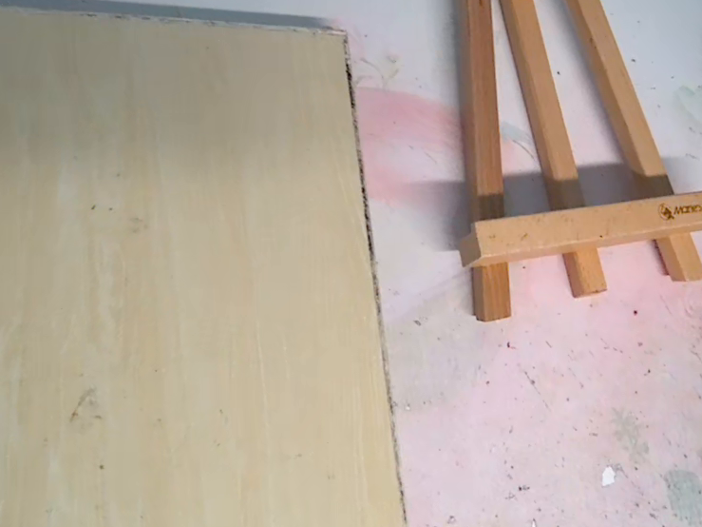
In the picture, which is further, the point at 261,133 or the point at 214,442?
the point at 261,133

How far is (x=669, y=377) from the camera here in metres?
0.420

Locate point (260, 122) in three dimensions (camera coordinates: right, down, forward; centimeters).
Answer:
(-5.0, -7.5, 37.6)

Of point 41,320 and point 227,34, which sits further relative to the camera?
point 227,34

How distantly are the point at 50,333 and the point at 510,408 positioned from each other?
25.6 centimetres

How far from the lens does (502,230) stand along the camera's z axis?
1.199 feet

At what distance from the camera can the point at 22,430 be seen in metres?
0.315

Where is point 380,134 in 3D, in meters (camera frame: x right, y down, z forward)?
(0.021, -0.077, 0.415)

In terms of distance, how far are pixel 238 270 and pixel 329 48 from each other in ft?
0.463

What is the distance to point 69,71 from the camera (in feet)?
1.183

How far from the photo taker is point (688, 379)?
0.424m

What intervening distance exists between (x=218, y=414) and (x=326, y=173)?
0.455ft

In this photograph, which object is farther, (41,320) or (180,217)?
(180,217)

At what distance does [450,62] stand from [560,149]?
0.096 meters

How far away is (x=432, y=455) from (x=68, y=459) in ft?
0.615

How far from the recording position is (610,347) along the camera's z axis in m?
0.415

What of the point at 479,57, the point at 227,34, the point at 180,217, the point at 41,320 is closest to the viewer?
the point at 41,320

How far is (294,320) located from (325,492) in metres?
0.086

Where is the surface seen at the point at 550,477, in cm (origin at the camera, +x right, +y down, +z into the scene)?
(12.4, 12.4, 38.2)

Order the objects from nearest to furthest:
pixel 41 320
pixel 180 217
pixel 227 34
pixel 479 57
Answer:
1. pixel 41 320
2. pixel 180 217
3. pixel 227 34
4. pixel 479 57

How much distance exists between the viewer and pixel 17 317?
1.069 ft

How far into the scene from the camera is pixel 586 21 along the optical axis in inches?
17.47

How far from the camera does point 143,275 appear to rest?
1.124 ft
